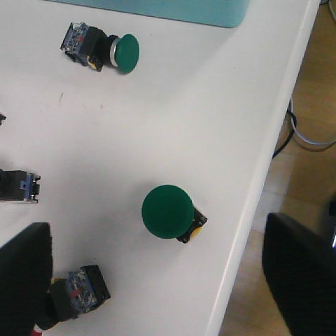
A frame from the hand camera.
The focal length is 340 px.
* **depth of the green-capped button at (x=169, y=212):** 0.243 m
* **camera range to point (x=311, y=113):** 1.081 m
* **range point (x=243, y=165) to point (x=320, y=31):** 1.024 m
* **distance between point (x=60, y=14) and the green-capped button at (x=169, y=212):** 0.293 m
* **point (x=60, y=14) distance from viewpoint:** 0.399 m
